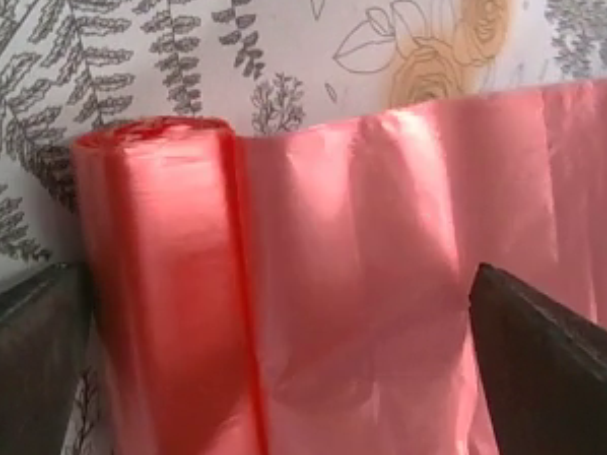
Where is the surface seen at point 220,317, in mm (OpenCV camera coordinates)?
(-15, 16, 147)

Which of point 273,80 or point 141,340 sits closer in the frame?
point 141,340

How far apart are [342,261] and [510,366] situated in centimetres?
3.9

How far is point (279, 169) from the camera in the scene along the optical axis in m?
0.146

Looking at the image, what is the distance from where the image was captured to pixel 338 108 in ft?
0.664

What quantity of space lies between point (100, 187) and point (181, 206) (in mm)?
14

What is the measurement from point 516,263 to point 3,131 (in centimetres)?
10.0

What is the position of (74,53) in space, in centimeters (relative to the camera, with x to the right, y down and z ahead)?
(-4.3, -3.2, 14.6)

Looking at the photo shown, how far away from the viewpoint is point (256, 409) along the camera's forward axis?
15.6 cm

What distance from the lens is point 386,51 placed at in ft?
0.701

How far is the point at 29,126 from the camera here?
14.1 cm

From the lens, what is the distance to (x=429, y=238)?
0.154m

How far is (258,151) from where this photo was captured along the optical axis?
14.5 centimetres

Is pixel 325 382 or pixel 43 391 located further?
pixel 325 382

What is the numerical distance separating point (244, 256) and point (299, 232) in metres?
0.011

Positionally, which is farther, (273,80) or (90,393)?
(273,80)

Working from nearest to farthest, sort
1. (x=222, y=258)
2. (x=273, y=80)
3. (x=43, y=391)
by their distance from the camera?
1. (x=43, y=391)
2. (x=222, y=258)
3. (x=273, y=80)

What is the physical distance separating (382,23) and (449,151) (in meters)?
0.071

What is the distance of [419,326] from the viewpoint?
0.523ft

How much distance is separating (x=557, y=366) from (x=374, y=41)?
4.90 inches

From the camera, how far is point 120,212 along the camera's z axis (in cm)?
13.3

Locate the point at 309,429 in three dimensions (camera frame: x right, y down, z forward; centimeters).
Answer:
(0.1, 4.0, 16.1)

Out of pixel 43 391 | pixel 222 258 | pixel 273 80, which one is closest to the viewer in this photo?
pixel 43 391
